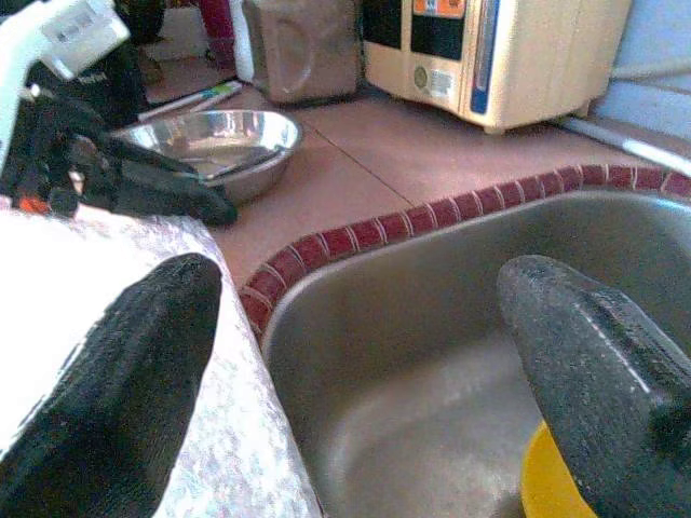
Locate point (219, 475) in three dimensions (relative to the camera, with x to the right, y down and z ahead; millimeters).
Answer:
(-33, 60, 115)

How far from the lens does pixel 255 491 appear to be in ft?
0.366

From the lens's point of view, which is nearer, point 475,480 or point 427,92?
point 475,480

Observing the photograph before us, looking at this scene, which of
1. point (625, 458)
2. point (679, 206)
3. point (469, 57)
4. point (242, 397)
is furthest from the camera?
point (469, 57)

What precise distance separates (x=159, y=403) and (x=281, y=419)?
7.6 centimetres

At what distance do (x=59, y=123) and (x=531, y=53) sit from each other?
310mm

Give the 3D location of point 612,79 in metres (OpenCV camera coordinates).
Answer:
(0.254, -0.163, 0.403)

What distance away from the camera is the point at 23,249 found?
20.0 centimetres

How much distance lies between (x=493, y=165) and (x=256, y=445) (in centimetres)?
28.4

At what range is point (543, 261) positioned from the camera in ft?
0.295

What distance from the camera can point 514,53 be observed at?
31.3 cm

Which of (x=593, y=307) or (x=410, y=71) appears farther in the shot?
(x=410, y=71)

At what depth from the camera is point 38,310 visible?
0.173 metres

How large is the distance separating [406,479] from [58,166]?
0.282 m

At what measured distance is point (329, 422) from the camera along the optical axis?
0.306 metres

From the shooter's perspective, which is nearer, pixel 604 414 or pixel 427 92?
pixel 604 414

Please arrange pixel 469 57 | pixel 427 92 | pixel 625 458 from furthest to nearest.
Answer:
pixel 427 92 → pixel 469 57 → pixel 625 458

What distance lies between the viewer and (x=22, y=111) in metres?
0.195

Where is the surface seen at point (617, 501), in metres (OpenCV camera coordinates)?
(0.041, 0.037, 0.064)

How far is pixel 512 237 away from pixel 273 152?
0.182m

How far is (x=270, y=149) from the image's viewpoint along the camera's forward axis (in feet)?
1.163

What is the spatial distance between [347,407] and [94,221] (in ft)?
0.678

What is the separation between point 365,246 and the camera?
26.9cm
